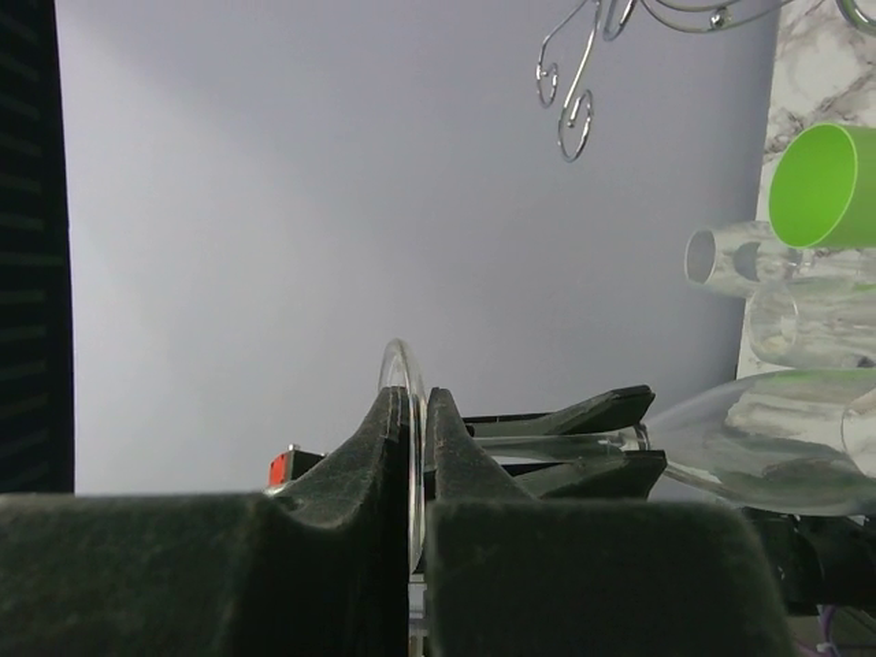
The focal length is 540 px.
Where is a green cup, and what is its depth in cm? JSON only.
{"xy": [823, 190], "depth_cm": 38.5}
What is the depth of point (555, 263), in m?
0.740
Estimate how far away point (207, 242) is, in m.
0.731
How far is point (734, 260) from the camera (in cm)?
45.4
